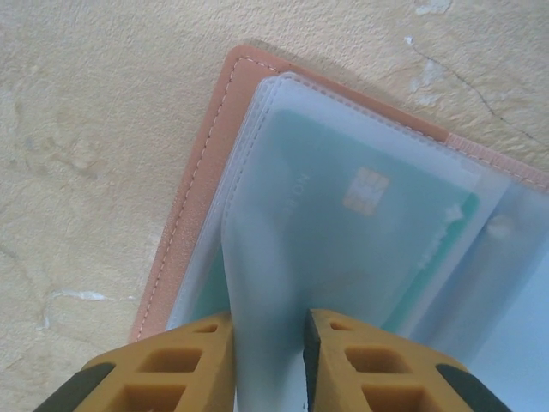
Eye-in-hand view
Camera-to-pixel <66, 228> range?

About 105 mm from the camera.

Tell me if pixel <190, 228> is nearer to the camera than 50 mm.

Nope

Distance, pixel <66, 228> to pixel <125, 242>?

They're about 20 mm apart.

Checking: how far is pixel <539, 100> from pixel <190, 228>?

Looks like 97 mm.

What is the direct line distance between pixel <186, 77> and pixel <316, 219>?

The distance is about 51 mm.

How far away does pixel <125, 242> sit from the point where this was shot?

Maybe 104 mm.

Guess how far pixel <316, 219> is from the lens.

Its depth is about 87 mm.

